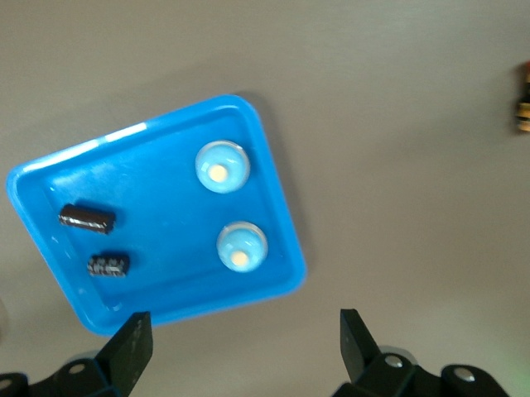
the bright blue tray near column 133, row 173 in-plane end effector correction ... 159 millimetres left, 65 millimetres up
the bright blue tray forward separation from the gripper tips along the approach axis ... 259 millimetres
